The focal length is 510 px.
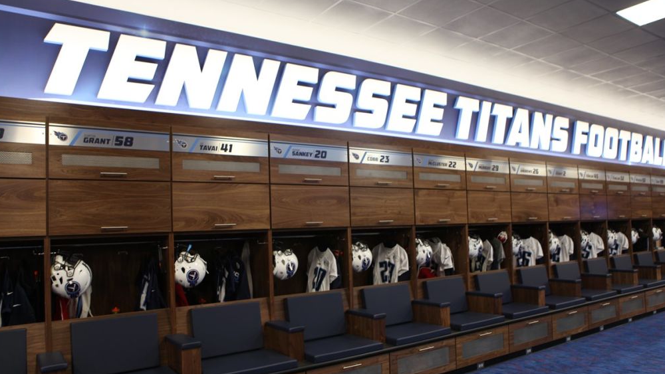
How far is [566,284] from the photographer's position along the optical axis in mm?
6216

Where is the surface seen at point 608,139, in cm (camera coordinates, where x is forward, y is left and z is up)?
(879, -483, 82)

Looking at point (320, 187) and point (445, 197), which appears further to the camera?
point (445, 197)

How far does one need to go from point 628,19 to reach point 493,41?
4.15ft

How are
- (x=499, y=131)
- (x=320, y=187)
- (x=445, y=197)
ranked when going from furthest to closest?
1. (x=499, y=131)
2. (x=445, y=197)
3. (x=320, y=187)

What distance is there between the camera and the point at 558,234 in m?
7.42

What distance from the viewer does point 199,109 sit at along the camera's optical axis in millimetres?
4427

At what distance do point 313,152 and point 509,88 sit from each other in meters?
3.90

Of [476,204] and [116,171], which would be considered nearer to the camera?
[116,171]

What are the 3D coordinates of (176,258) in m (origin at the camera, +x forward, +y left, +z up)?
(3.90, 1.19, -0.55)

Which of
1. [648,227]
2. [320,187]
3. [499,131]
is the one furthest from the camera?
[648,227]

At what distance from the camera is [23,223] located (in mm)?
3168

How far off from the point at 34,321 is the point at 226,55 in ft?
8.45

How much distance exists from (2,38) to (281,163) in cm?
216

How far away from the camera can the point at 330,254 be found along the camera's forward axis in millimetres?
4619

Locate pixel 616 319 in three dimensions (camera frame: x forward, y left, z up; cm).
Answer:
(651, -372, -174)

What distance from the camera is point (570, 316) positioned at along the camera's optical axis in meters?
5.77

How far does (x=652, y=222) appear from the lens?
8.81 meters

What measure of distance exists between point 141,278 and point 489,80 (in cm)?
502

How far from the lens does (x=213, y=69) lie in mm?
4446

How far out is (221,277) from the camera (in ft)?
13.4

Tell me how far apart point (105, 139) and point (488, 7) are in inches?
134

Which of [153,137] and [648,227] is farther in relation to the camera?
[648,227]
